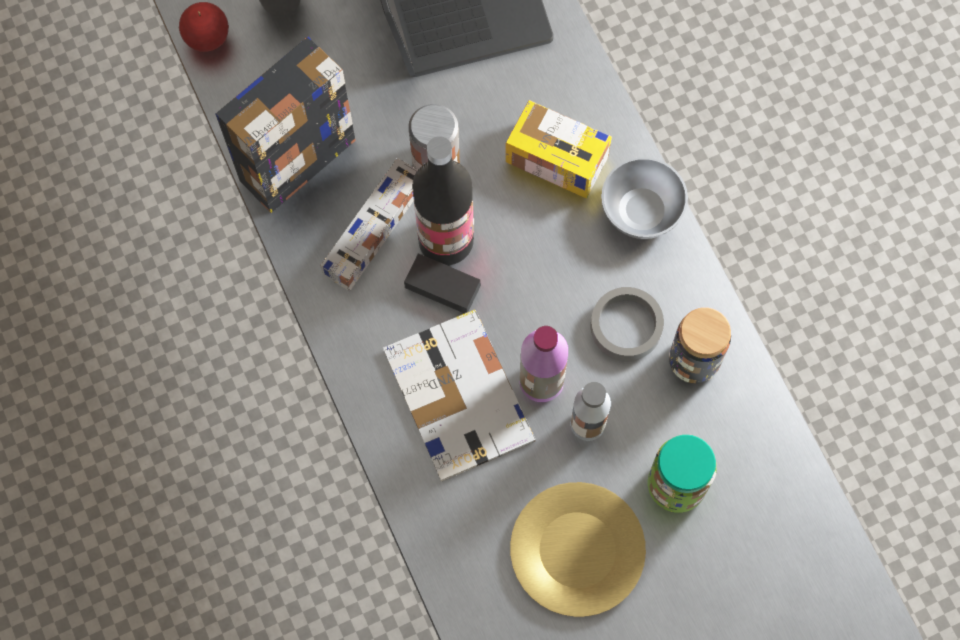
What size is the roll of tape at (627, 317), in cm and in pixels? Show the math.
True size ~ 10.1 cm
Edge pixels: (627, 287), (627, 360)
Apparent size = 360 - 287 = 73 px
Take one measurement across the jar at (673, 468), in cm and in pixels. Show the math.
True size ~ 7.4 cm
Edge pixels: (654, 459), (709, 487)
Apparent size = sqrt((709 - 654)**2 + (487 - 459)**2) = 62 px
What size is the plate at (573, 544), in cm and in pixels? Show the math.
True size ~ 17.1 cm
Edge pixels: (530, 501), (625, 596)
Apparent size = sqrt((625 - 530)**2 + (596 - 501)**2) = 134 px
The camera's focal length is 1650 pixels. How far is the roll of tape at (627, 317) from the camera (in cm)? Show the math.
Depth = focal length * true size / apparent size = 1650 * 10.1 / 73 = 228.3 cm
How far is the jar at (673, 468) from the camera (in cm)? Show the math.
Depth = focal length * true size / apparent size = 1650 * 7.4 / 62 = 196.9 cm
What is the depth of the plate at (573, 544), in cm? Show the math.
Depth = focal length * true size / apparent size = 1650 * 17.1 / 134 = 210.6 cm
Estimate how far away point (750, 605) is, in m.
2.102
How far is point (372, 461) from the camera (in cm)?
216.6
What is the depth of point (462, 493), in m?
2.152
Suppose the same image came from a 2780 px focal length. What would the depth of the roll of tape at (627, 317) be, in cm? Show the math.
Depth = focal length * true size / apparent size = 2780 * 10.1 / 73 = 384.6 cm
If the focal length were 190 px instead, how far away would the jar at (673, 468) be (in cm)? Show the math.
Depth = focal length * true size / apparent size = 190 * 7.4 / 62 = 22.7 cm
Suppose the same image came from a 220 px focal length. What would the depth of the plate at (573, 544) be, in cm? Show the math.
Depth = focal length * true size / apparent size = 220 * 17.1 / 134 = 28.1 cm
